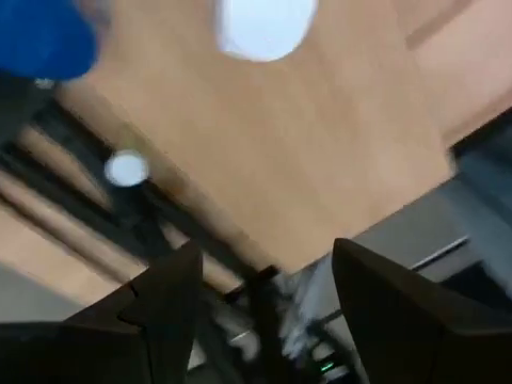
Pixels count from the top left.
Adding atmospheric haze in post, where far objects fade toward gray, which of the white cap at <127, 169> or the blue cap at <30, 36> would keep more of its original color?
Options: the white cap | the blue cap
Answer: the blue cap
Raising the minimum range of a depth filter until one of the blue cap at <30, 36> or the white cap at <127, 169> is dropped, which goes first?
Options: the blue cap | the white cap
Answer: the blue cap
